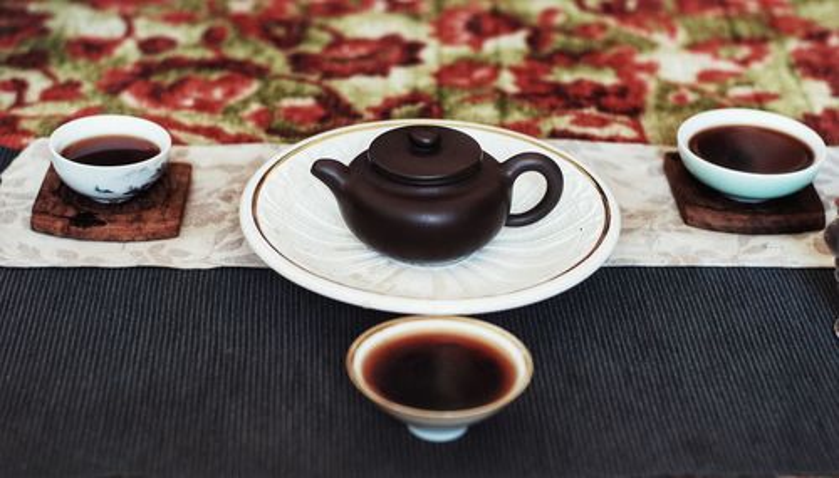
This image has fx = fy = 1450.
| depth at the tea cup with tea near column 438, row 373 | 72.1 centimetres |
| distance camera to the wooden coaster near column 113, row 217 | 86.7 centimetres |
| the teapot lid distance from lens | 77.6 centimetres |
